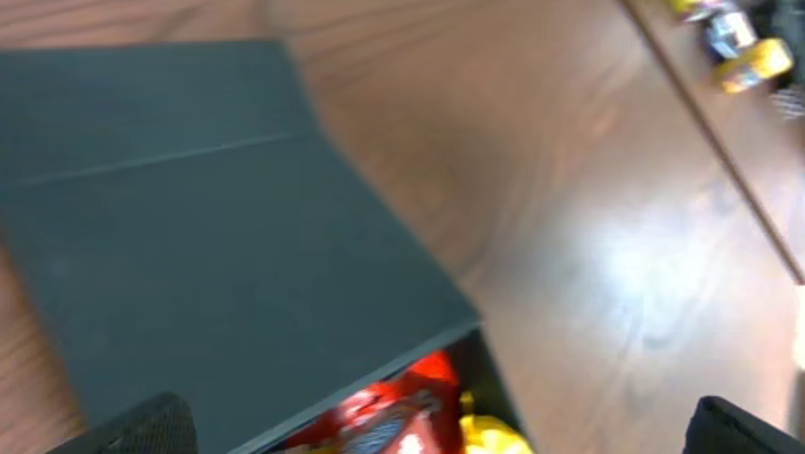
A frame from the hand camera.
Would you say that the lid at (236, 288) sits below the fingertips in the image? No.
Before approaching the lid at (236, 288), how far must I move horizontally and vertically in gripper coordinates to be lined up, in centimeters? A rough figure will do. The alignment correction needed for the lid at (236, 288) in the gripper's own frame is 10 cm left and 7 cm down.
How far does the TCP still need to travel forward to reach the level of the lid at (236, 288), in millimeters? Moving straight along its axis, the tool tip reaches the level of the lid at (236, 288) after 160 mm.
